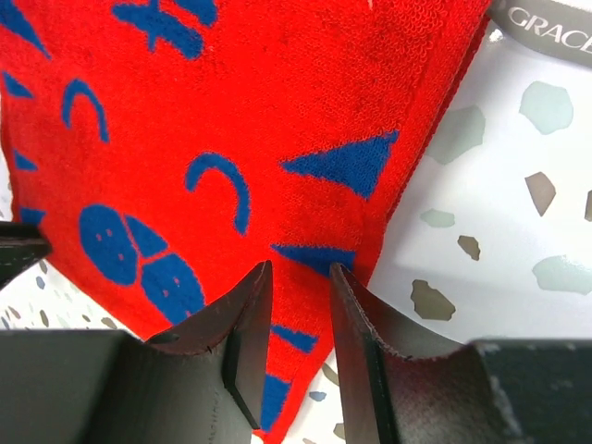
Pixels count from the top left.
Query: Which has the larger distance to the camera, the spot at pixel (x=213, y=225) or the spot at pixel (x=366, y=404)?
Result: the spot at pixel (x=213, y=225)
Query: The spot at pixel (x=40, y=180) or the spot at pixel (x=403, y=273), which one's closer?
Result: the spot at pixel (x=403, y=273)
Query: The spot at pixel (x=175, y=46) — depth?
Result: around 14.8 cm
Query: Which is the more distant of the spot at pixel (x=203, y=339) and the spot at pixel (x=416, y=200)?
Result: the spot at pixel (x=416, y=200)
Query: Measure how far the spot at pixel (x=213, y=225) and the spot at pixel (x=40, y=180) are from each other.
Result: around 14.7 cm
